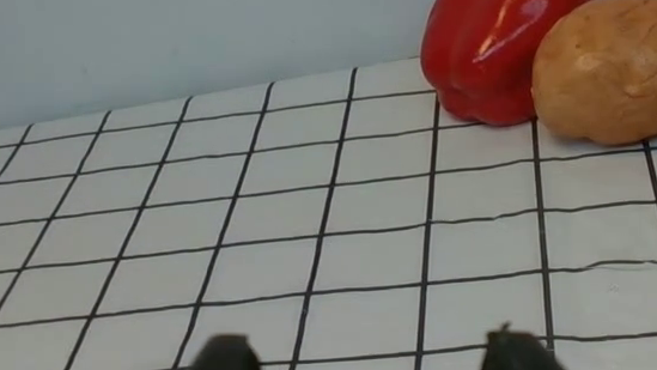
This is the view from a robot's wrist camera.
the surface at column 425, row 16 depth from viewpoint:
56.7 centimeters
camera-to-surface at column 177, row 111 distance:
60.3 centimeters
range the surface at column 448, row 252 to the surface at column 0, row 321:
19.7 centimeters
measured distance the surface at column 177, row 111 to the surface at column 238, row 297:
18.1 centimeters
depth to the surface at column 0, row 321:
47.6 centimeters
deeper of the surface at column 389, row 8 and the surface at column 238, row 297:
the surface at column 389, row 8
depth at the surface at column 496, row 210:
45.9 centimeters
range to the surface at column 448, row 252:
44.3 centimeters
